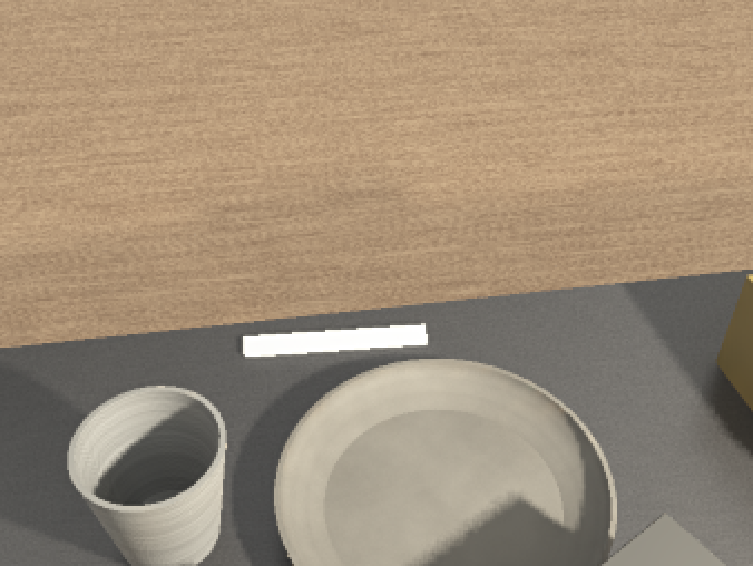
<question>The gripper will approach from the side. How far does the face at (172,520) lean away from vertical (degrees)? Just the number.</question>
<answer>9</answer>
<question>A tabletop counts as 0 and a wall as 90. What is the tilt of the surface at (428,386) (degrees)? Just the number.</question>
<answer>31</answer>
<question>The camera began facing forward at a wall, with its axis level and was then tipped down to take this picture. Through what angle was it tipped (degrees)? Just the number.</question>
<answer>42</answer>
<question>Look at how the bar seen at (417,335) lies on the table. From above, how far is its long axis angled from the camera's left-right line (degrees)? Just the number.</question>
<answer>6</answer>
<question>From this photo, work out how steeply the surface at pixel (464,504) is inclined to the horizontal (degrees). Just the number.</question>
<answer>0</answer>
